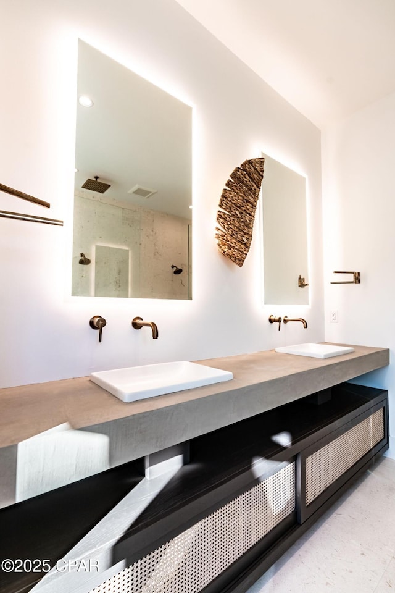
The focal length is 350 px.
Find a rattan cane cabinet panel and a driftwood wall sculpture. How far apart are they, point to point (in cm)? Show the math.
Rattan cane cabinet panel: pixel (342, 454), depth: about 187.0 cm
Driftwood wall sculpture: pixel (239, 210), depth: about 203.6 cm
Gap in the image plane: about 145.6 cm
Depth gap = 203.6 - 187.0 = 16.6 cm
Total distance = sqrt(gap in the image plane^2 + depth gap^2) = sqrt(145.6^2 + 16.6^2) = 146.5 cm
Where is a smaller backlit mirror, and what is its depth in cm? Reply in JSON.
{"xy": [284, 235], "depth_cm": 242.9}
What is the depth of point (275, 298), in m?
2.295
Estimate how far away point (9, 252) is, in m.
1.321
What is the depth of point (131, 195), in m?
1.657
